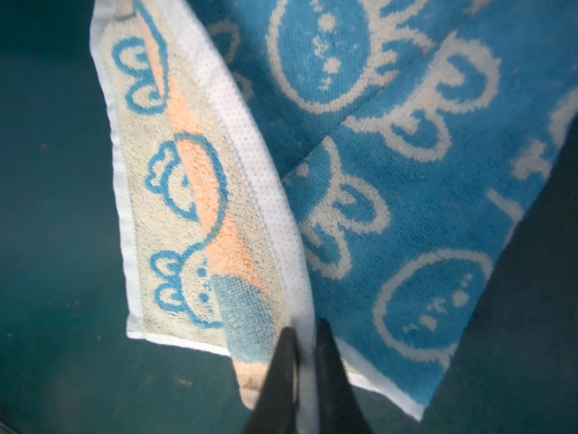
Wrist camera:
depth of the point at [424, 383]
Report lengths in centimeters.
10.3 centimeters.
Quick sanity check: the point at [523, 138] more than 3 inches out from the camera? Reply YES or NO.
YES.
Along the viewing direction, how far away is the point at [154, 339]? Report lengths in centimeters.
15.6 centimeters.
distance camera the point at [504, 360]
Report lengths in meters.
0.108 meters.
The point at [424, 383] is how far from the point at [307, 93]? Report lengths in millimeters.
126 millimeters.
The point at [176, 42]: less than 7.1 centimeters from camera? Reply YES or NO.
NO.
